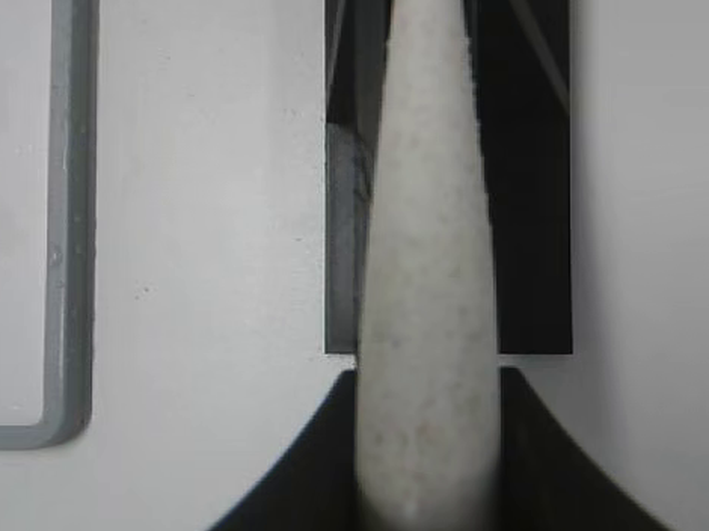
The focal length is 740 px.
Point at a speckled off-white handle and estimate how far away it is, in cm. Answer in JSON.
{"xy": [427, 429], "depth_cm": 8.7}
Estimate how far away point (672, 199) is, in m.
0.238
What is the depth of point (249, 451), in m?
0.238
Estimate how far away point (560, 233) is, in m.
0.234
